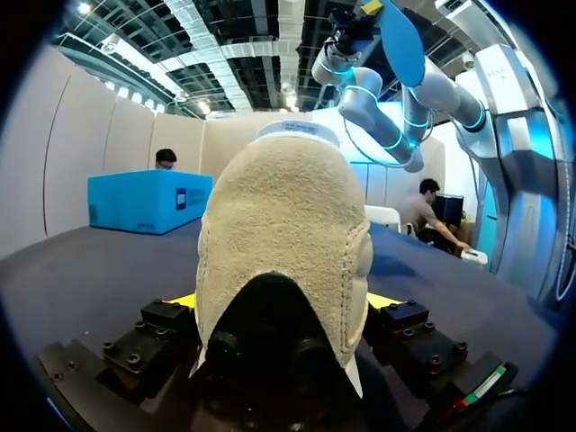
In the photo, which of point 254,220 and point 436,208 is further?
point 436,208

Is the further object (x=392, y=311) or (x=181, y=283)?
(x=181, y=283)

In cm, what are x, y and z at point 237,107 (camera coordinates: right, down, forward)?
(-172.2, -393.8, 566.3)

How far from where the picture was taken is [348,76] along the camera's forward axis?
388mm

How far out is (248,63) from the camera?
3885 mm

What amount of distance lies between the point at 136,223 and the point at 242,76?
20.088 ft

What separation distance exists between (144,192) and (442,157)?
3.41 metres

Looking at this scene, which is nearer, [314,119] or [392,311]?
[392,311]

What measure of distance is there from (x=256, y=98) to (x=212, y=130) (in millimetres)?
4382

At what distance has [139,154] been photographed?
5.430ft

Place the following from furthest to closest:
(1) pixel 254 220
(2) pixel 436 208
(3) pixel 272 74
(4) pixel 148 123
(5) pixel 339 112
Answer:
(3) pixel 272 74, (2) pixel 436 208, (4) pixel 148 123, (5) pixel 339 112, (1) pixel 254 220

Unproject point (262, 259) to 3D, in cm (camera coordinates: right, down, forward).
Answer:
(-0.7, 1.2, 5.5)

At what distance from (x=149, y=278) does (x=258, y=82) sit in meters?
6.58

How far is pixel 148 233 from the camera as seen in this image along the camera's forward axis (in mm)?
339

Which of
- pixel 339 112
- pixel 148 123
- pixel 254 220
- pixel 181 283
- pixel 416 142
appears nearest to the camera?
pixel 254 220

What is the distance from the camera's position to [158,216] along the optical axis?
340mm

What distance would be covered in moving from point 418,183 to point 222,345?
2638mm

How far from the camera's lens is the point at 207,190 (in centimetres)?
62.8

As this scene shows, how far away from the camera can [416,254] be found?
0.32 meters

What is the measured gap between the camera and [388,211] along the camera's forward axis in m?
1.46

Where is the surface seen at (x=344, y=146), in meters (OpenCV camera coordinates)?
(0.592, -0.759, 1.788)

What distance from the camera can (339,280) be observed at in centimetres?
5.5

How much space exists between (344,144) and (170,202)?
1799mm
